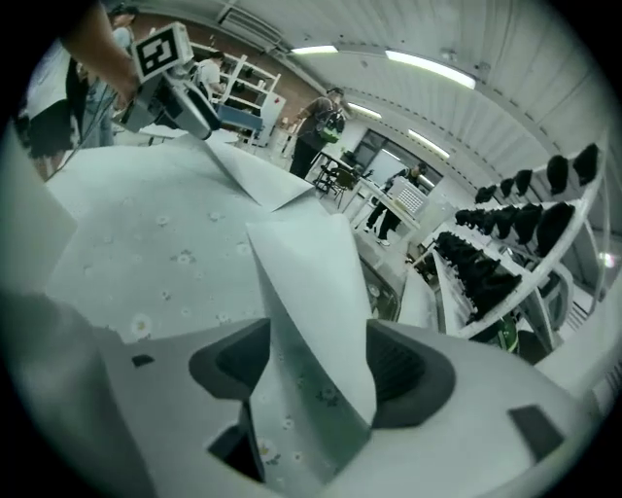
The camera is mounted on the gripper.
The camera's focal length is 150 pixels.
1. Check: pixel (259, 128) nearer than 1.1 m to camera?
No
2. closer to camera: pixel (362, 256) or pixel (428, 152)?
Pixel (362, 256)
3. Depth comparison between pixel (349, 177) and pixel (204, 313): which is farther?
Pixel (349, 177)
